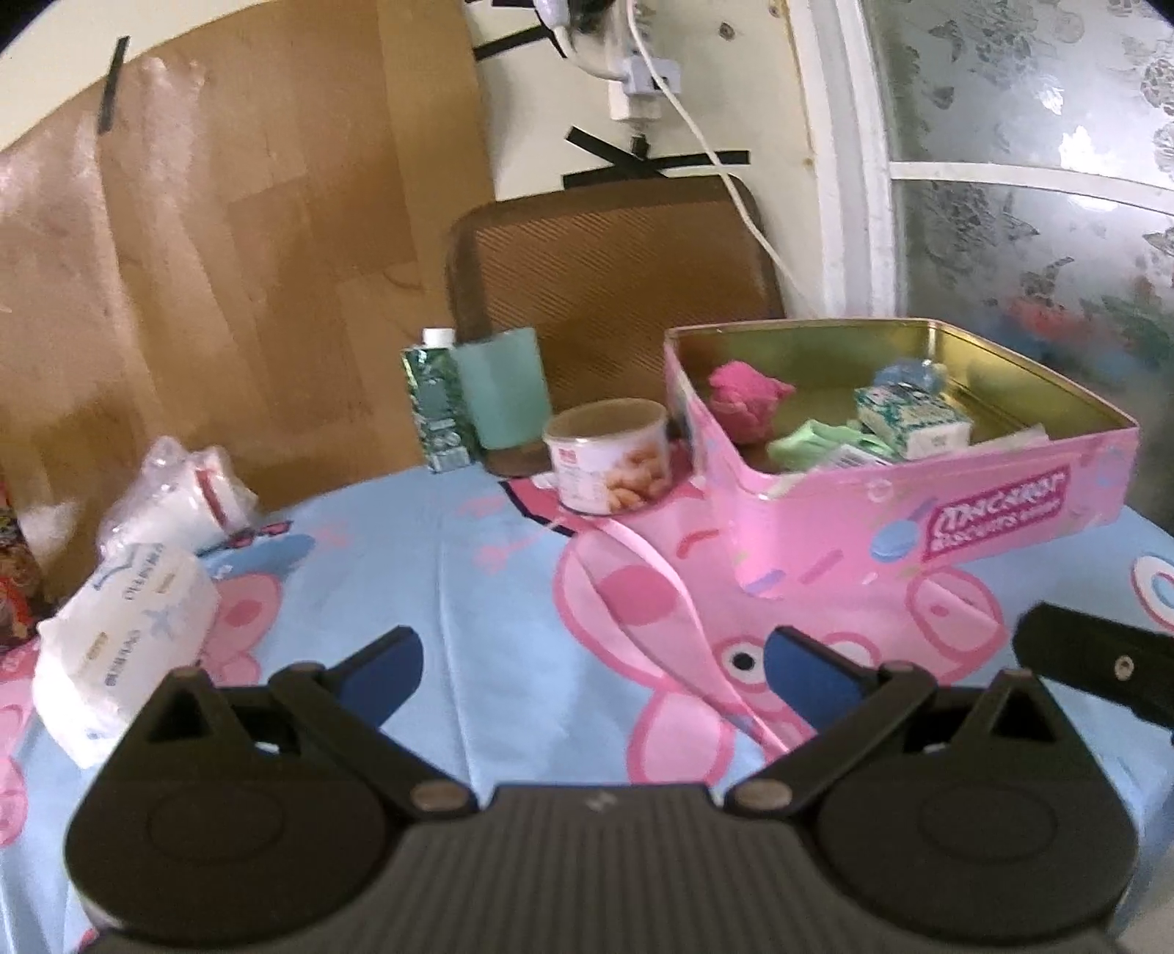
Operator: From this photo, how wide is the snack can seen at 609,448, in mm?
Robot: 75mm.
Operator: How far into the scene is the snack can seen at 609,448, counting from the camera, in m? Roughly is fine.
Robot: 0.34m.
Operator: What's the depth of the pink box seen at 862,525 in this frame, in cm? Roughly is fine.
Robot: 24cm.
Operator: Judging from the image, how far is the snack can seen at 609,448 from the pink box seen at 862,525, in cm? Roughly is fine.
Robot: 16cm.
